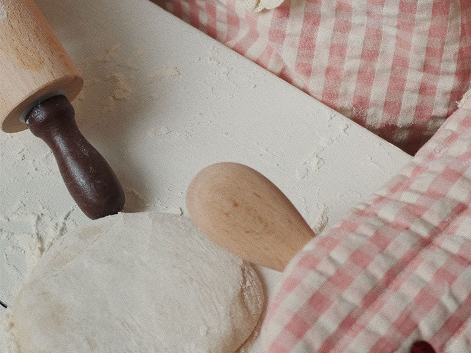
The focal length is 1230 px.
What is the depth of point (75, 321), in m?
0.591
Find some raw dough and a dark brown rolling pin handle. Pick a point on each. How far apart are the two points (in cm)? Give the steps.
Raw dough: pixel (134, 311), depth: about 59.3 cm
Dark brown rolling pin handle: pixel (76, 158), depth: about 64.0 cm
Gap across the image: about 8.0 cm
Depth gap = 64.0 - 59.3 = 4.7 cm
Total distance = sqrt(gap across the image^2 + depth gap^2) = sqrt(8.0^2 + 4.7^2) = 9.3 cm
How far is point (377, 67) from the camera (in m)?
0.738
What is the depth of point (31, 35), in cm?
66.2
